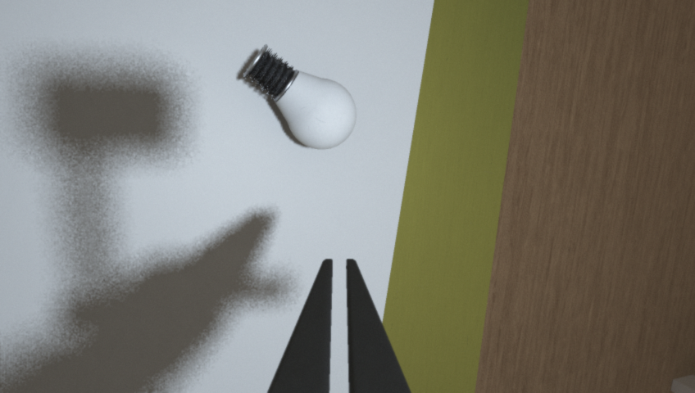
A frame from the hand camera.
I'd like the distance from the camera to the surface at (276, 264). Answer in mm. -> around 296 mm
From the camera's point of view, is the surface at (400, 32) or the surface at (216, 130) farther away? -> the surface at (400, 32)
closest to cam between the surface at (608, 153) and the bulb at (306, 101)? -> the bulb at (306, 101)
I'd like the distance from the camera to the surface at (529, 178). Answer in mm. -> around 1564 mm
